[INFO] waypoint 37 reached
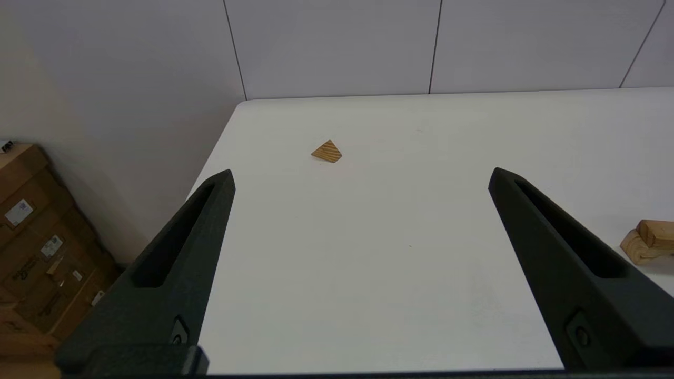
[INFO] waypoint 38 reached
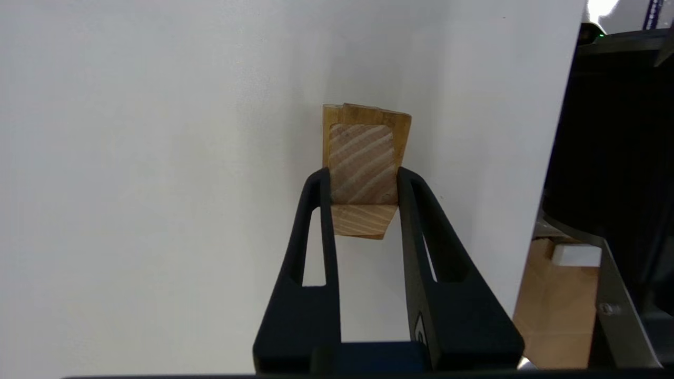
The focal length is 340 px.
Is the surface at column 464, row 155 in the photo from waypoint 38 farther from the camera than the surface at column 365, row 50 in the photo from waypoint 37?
no
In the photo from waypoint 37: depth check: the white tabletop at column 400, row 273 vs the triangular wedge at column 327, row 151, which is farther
the triangular wedge
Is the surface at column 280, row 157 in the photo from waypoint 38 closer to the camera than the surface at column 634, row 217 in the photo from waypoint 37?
yes
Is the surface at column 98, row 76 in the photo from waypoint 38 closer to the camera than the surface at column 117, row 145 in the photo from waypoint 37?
yes
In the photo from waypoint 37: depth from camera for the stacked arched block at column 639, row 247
14.6 inches
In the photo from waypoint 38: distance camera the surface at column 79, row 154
7.0 inches
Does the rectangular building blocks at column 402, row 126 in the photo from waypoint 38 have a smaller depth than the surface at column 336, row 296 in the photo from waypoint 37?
yes
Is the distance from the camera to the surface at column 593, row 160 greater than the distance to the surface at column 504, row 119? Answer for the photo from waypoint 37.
no
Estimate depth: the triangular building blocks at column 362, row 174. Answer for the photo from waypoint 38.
4.9 inches
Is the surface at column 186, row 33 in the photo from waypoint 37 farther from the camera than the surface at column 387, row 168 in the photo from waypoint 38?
yes
